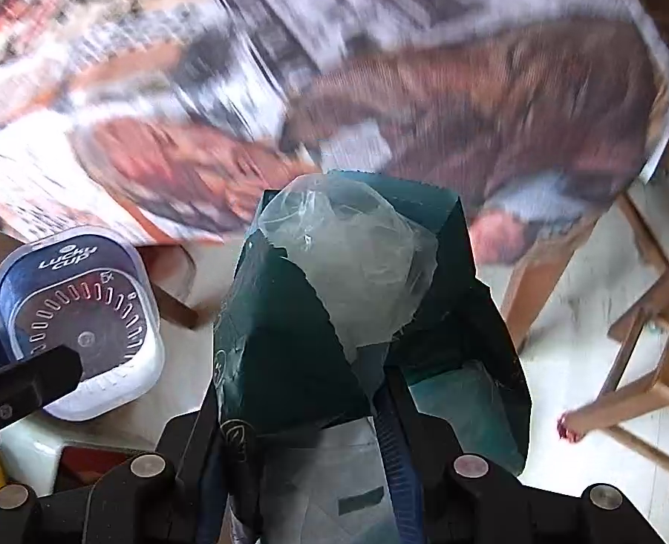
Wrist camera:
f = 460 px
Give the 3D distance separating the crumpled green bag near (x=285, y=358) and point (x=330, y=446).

2.3 cm

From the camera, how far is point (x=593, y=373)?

78.3 cm

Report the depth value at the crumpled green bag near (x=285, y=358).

9.2 cm

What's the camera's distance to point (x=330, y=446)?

9.5 cm

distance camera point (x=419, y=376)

11.3 cm

